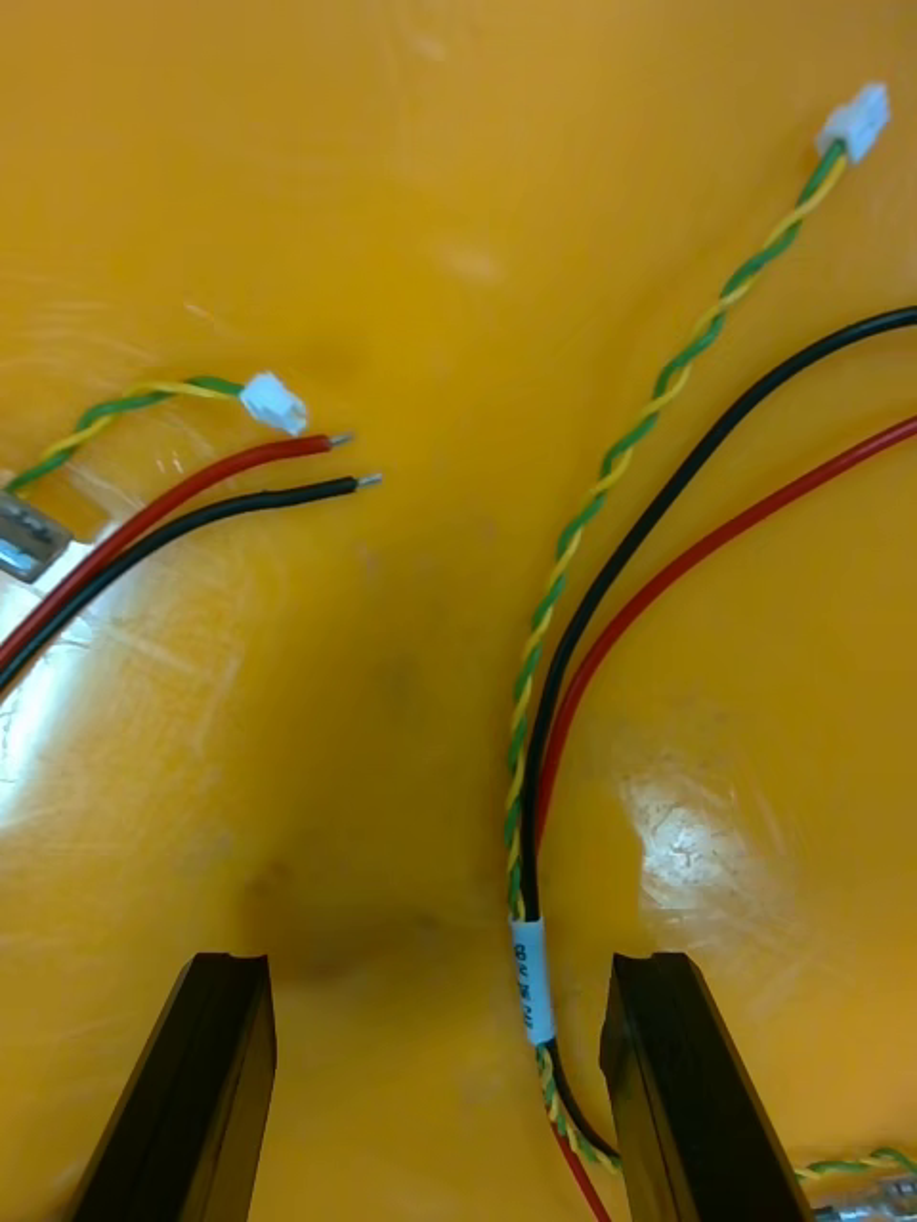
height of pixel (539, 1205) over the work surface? 0.0 cm.
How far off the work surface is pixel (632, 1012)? 1.7 cm.
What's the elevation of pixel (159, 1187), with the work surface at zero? 3.6 cm.
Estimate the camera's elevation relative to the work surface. 8.3 cm.
